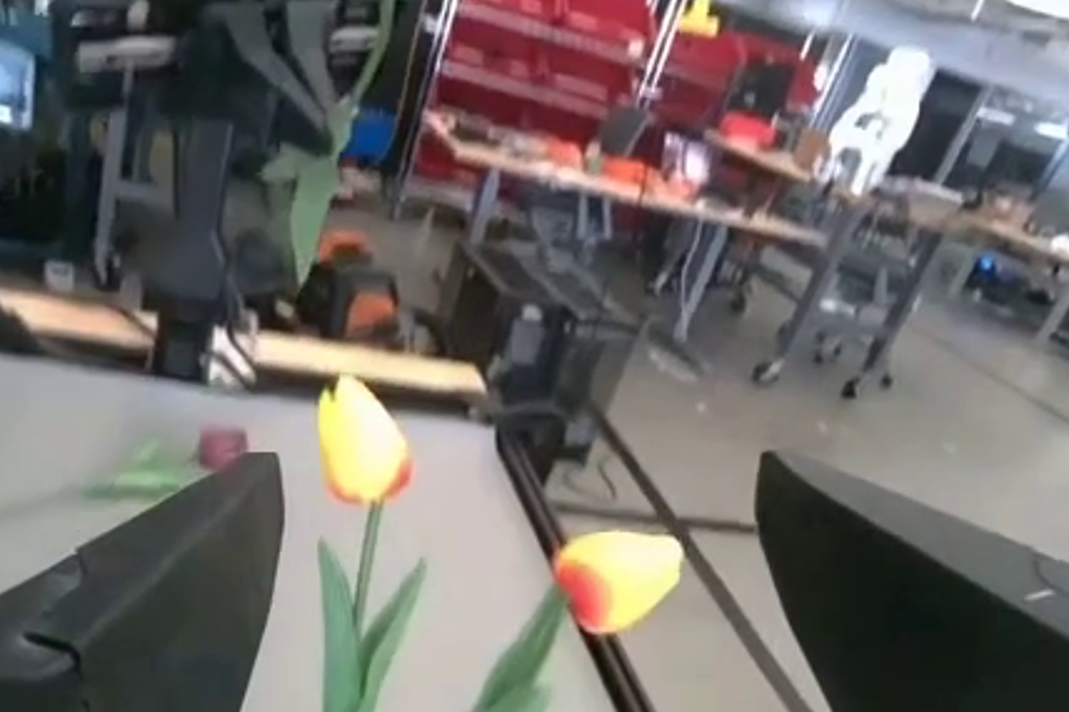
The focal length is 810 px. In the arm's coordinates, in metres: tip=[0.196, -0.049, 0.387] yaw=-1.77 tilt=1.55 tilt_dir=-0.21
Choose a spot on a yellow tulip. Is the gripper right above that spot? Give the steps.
Yellow tulip: pixel (358, 433)
Going straight down, the gripper lands: below the image
Gap right in the image ≈ -0.019 m
Gap up in the image ≈ 0.178 m
Image right, in the arm's axes = (cos(yaw), sin(yaw)) = (cos(-1.77), sin(-1.77)) = (-0.198, -0.980)
Image up, in the arm's axes = (-sin(yaw), cos(yaw)) = (0.980, -0.198)
Move = gap right · image right + gap up · image up = -0.019 · (-0.198, -0.980) + 0.178 · (0.980, -0.198) = (0.178, -0.017) m
Target = tip + move = (0.196, -0.049) + (0.178, -0.017) = (0.374, -0.066) m
Distance to move = √(0.178² + (-0.017)²) = 0.179 m
Lined up (within 0.02 m)? 0.179 ≥ 0.02, so no
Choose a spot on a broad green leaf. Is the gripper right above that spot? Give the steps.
Broad green leaf: pixel (343, 663)
Going straight down, the gripper lands: below the image
Gap right in the image ≈ -0.003 m
Gap up in the image ≈ 0.146 m
Image right, in the arm's axes = (cos(yaw), sin(yaw)) = (cos(-1.77), sin(-1.77)) = (-0.198, -0.980)
Image up, in the arm's axes = (-sin(yaw), cos(yaw)) = (0.980, -0.198)
Move = gap right · image right + gap up · image up = -0.003 · (-0.198, -0.980) + 0.146 · (0.980, -0.198) = (0.144, -0.026) m
Target = tip + move = (0.196, -0.049) + (0.144, -0.026) = (0.340, -0.075) m
Distance to move = √(0.144² + (-0.026)²) = 0.146 m
Lined up (within 0.02 m)? 0.146 ≥ 0.02, so no
